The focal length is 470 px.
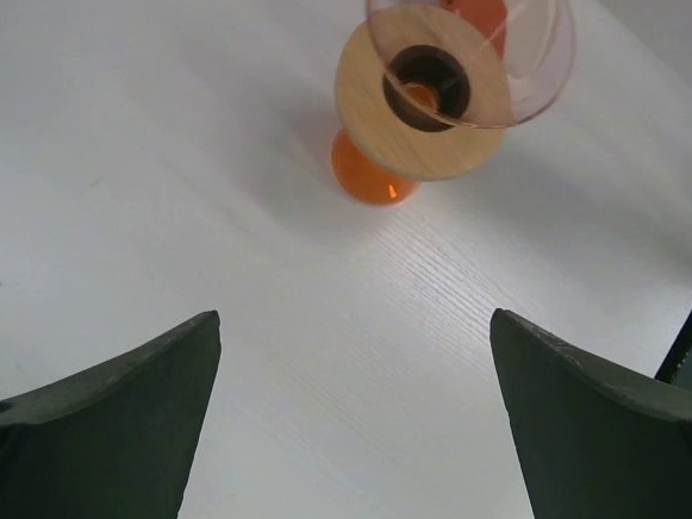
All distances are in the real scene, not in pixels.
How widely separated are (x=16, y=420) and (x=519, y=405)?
0.362 feet

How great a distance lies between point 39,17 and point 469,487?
55.5 cm

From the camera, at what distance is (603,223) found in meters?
0.47

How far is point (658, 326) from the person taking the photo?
0.47 meters

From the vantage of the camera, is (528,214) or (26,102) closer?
(26,102)

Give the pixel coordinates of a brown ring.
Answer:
(368, 94)

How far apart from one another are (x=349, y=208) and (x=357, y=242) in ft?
0.10

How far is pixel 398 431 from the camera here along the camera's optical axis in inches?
15.99

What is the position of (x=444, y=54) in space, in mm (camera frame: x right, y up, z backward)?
(66, 137, -309)

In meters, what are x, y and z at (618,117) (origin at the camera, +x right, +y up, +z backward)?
(0.298, 0.155, -0.496)

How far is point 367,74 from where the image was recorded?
0.977 feet

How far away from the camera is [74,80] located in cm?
40.1

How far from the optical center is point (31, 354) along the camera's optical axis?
0.36 m

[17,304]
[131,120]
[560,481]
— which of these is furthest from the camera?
[131,120]

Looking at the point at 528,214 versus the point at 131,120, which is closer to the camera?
the point at 131,120

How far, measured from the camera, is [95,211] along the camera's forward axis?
389 millimetres

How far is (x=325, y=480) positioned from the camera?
39.0cm

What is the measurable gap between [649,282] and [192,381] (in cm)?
50.2
